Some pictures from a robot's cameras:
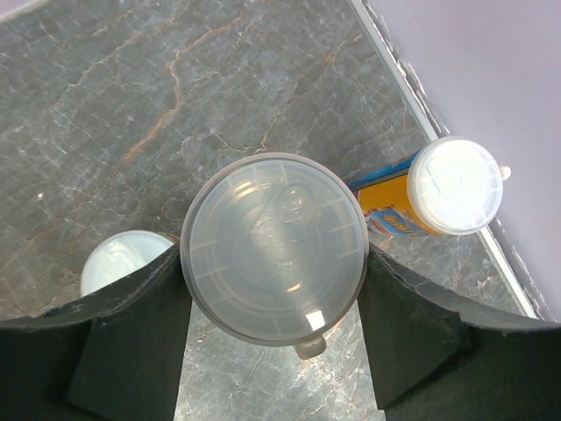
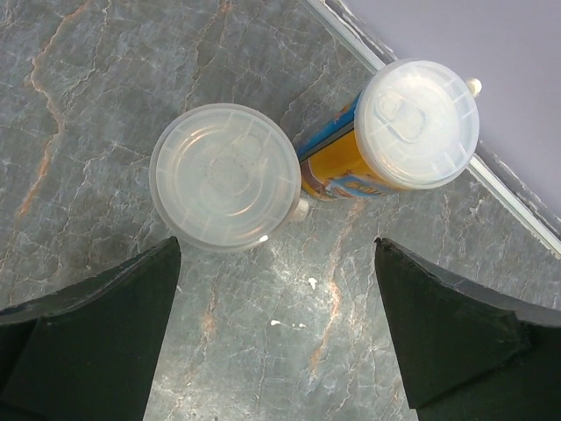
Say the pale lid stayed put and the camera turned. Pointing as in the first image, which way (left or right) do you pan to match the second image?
Right
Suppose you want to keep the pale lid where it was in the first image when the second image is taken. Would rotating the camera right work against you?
Yes
